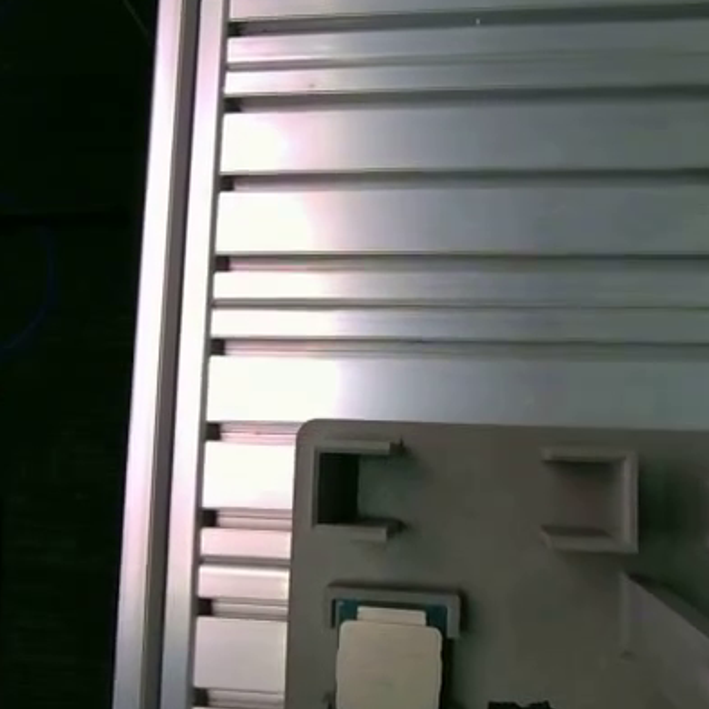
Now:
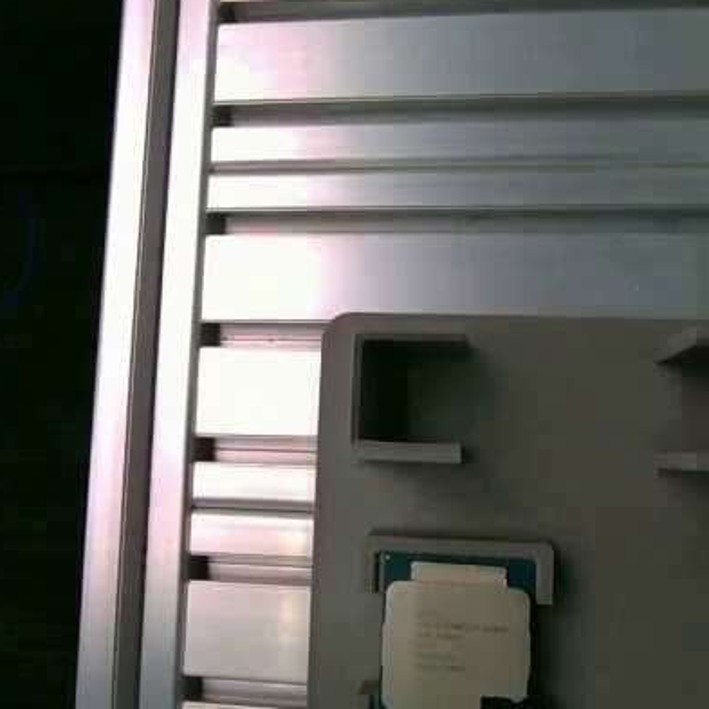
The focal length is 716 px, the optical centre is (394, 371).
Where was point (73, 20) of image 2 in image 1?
[88, 70]
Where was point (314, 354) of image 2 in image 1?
[291, 448]
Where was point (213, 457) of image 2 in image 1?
[216, 524]
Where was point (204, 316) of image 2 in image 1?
[208, 418]
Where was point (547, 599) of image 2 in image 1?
[454, 634]
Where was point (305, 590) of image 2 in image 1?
[284, 625]
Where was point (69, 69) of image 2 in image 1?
[85, 116]
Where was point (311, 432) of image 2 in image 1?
[289, 507]
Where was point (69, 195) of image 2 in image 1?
[85, 234]
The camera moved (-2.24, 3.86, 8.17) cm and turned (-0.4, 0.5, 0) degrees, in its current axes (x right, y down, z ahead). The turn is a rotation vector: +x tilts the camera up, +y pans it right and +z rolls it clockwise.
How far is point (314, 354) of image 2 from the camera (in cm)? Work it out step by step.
In image 1: (291, 448)
Lens distortion: small
Corrected for the turn = (291, 448) rotated by (0.4, -0.5, 0) degrees = (285, 443)
Disparity in y = 443 - 354 = 89 px
Pixels from centre = 443 - 371 = 72 px
Depth = (focal length * move down - pixels from centre * move ahead) / disparity = (716 * 3.86 - 72 * 8.17) / 89 = (2763.76 - 588.24) / 89 = 2175.52 / 89 = 24.4 cm
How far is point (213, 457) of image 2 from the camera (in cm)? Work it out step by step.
In image 1: (216, 524)
Lens distortion: small
Corrected for the turn = (216, 524) rotated by (0.4, -0.5, 0) degrees = (210, 519)
Disparity in y = 519 - 457 = 62 px
Pixels from centre = 519 - 371 = 148 px
Depth = (focal length * move down - pixels from centre * move ahead) / disparity = (716 * 3.86 - 148 * 8.17) / 62 = (2763.76 - 1209.16) / 62 = 1554.6 / 62 = 25.1 cm
